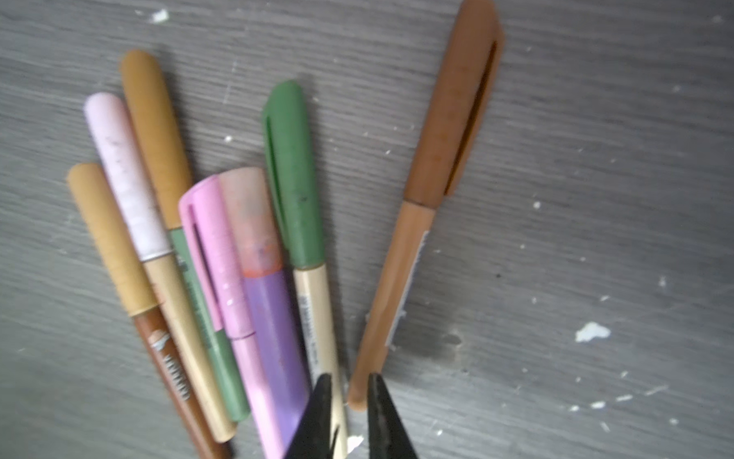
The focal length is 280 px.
Let me know the depth of the spot at pixel (496, 199).
Options: 2.2in | 3.9in | 6.9in | 12.4in
3.9in
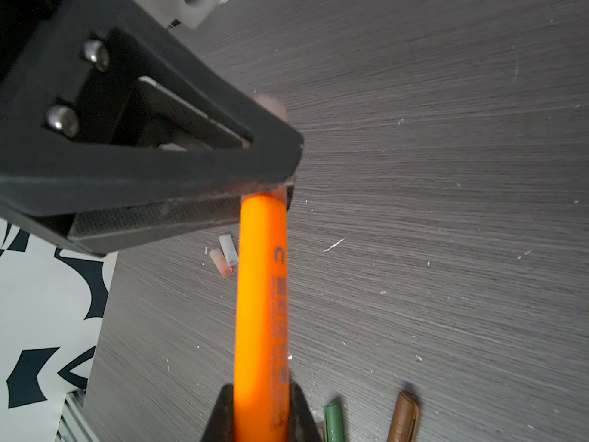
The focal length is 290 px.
Let me know the depth of the spot at pixel (489, 224).
Options: 1.0in | 2.1in | 9.4in | 4.5in
9.4in
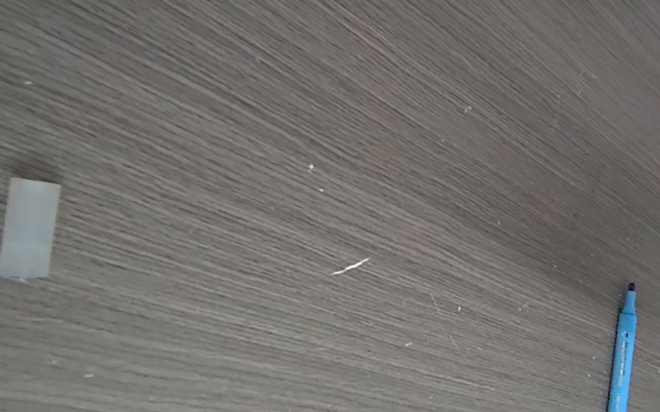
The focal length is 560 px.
Let me know the depth of the spot at pixel (599, 359).
Options: 16.5in | 35.8in
16.5in
